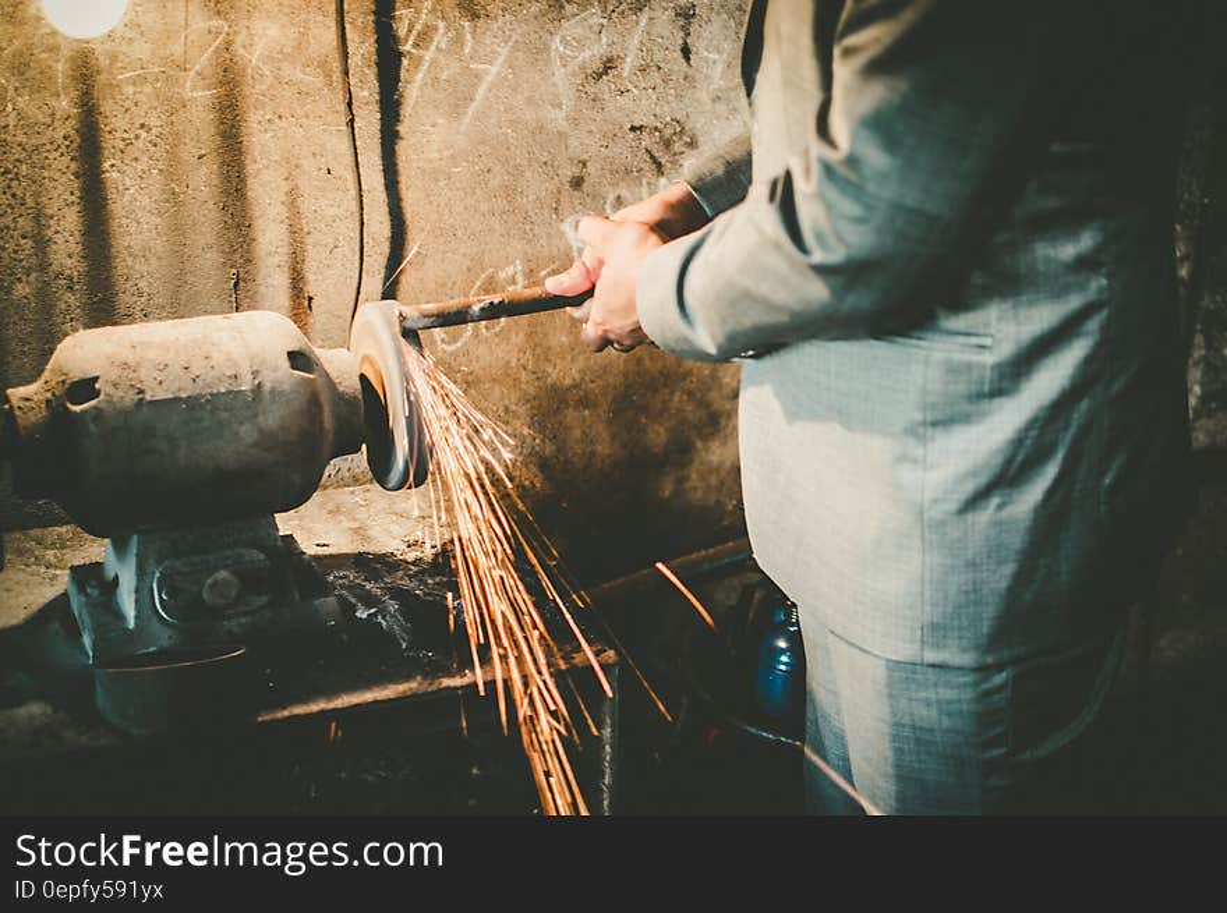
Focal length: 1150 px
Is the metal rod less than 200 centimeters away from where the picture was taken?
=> yes
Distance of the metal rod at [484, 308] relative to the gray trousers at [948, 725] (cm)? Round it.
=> 58
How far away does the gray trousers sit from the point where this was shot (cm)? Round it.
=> 97
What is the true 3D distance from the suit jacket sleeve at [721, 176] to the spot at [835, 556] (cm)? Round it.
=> 41
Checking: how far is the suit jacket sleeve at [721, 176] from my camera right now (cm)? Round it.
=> 114
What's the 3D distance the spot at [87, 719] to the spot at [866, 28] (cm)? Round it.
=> 91
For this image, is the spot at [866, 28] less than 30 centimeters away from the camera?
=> no
